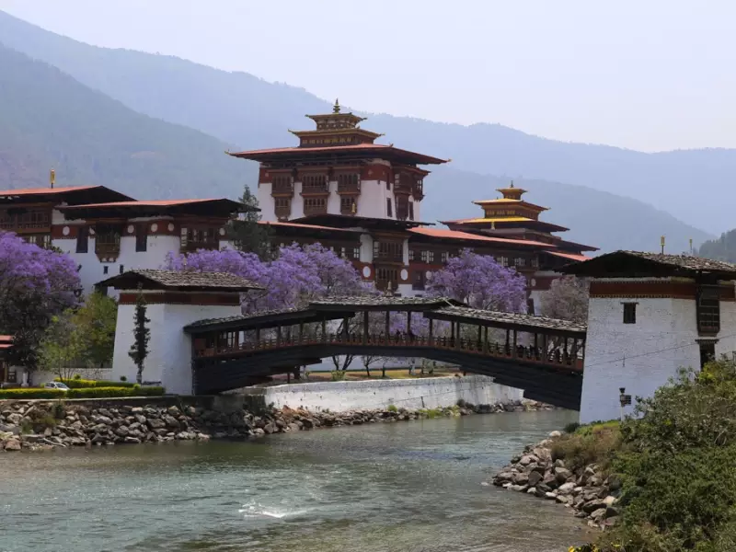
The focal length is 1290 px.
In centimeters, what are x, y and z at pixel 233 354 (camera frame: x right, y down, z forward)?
(-738, 430, 7038)

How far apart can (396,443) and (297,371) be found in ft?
40.0

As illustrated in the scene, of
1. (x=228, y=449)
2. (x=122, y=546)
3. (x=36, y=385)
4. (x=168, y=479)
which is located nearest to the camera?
(x=122, y=546)

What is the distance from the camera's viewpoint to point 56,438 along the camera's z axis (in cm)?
6078

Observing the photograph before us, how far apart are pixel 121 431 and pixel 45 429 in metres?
4.07

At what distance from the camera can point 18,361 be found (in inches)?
2830

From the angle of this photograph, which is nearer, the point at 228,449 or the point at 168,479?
the point at 168,479

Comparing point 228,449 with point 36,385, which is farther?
point 36,385

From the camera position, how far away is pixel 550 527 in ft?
135

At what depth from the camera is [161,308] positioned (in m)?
70.9

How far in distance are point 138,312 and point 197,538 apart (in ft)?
108

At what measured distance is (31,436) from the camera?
2365 inches

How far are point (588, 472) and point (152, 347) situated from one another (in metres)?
32.0

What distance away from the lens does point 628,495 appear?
38.5 m

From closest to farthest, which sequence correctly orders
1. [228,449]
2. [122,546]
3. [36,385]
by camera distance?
[122,546] < [228,449] < [36,385]

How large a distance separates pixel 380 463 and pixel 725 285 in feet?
55.1

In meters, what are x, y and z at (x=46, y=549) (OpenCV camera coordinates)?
(-9.20, 7.83, 36.78)

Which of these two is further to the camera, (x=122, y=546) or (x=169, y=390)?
(x=169, y=390)

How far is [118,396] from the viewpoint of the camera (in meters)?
66.8

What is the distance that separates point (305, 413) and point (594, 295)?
26068mm

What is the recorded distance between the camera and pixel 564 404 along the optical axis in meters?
57.6

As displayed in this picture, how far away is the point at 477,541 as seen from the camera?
3909 centimetres

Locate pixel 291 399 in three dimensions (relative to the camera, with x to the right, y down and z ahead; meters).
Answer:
(-4.51, 7.26, 75.50)
